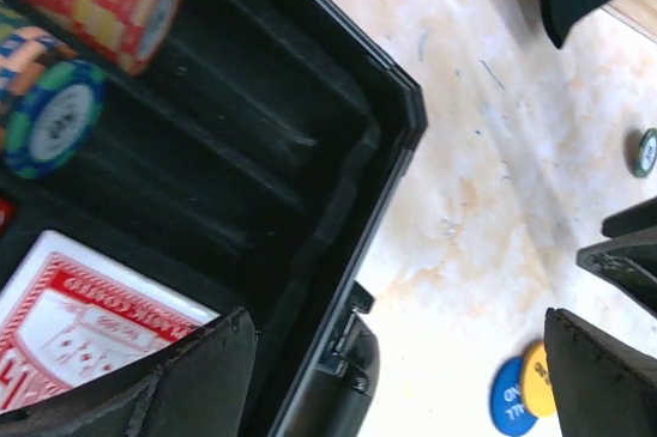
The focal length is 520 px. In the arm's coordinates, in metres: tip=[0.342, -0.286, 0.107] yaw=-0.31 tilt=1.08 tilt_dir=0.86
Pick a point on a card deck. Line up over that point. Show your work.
Card deck: at (80, 315)
Spot straight below the gripper: (328, 317)
Offset right in the picture ≈ -0.075 m
Offset up in the picture ≈ 0.001 m
Picture right, in the arm's axes = (cos(yaw), sin(yaw)) = (cos(-0.31), sin(-0.31)) = (0.952, -0.305)
Picture up, in the arm's axes = (-sin(yaw), cos(yaw)) = (0.305, 0.952)
Move = offset right × picture right + offset up × picture up = -0.075 × (0.952, -0.305) + 0.001 × (0.305, 0.952) = (-0.071, 0.024) m
Target = tip + move = (0.342, -0.286) + (-0.071, 0.024) = (0.271, -0.262) m
Distance to move = √((-0.071)² + 0.024²) = 0.075 m
Already lined up (within 0.02 m)? 0.075 ≥ 0.02, so no
